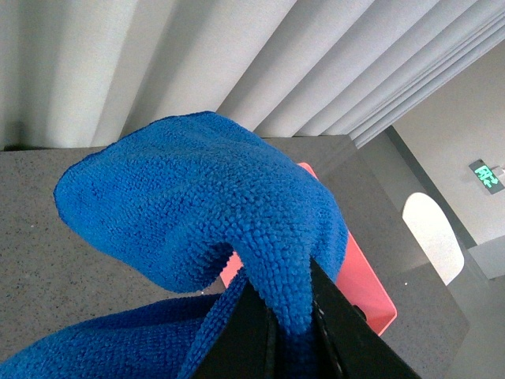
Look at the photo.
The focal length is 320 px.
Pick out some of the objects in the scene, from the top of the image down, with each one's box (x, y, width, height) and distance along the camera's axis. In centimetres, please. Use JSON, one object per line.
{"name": "white curtain", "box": [0, 0, 505, 148], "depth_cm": 36.3}
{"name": "red plastic box", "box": [220, 163, 178, 173], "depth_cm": 58.1}

